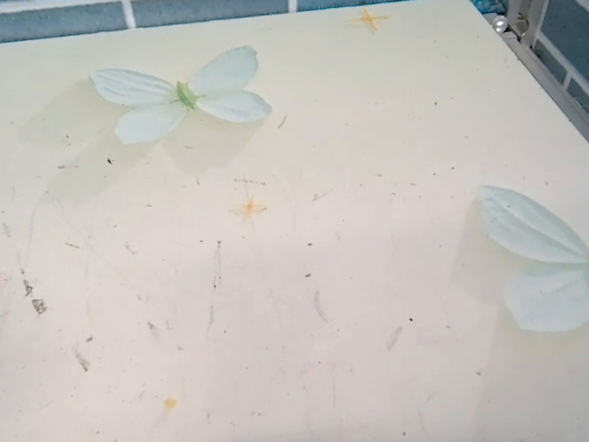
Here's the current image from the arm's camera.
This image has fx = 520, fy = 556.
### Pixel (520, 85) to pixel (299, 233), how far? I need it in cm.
roughly 18.0 centimetres

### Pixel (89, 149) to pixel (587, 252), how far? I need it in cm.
roughly 25.5 centimetres

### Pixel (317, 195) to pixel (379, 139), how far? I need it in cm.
roughly 5.7 centimetres

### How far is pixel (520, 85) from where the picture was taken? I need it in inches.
Approximately 13.2 inches.

